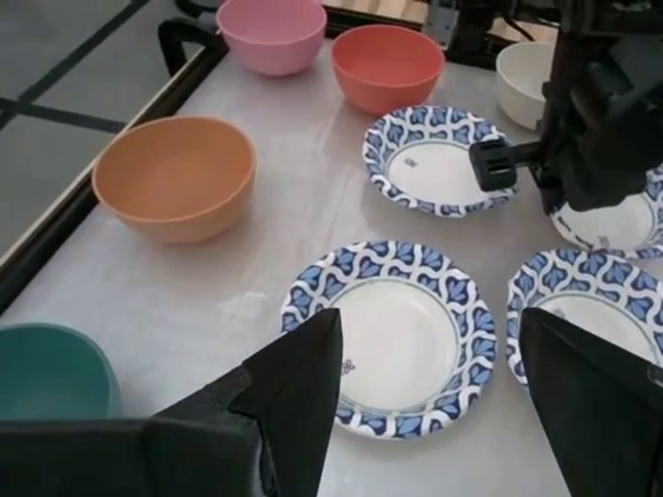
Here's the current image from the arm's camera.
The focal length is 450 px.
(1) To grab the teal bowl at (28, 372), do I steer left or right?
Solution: Left, judging by the image.
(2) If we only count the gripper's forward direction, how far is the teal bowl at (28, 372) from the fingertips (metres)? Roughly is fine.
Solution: Around 0.19 m forward.
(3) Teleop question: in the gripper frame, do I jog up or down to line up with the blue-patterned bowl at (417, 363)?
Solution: It's down in the gripper's frame.
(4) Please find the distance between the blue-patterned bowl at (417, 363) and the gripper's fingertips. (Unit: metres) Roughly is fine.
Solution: That's about 0.31 m.
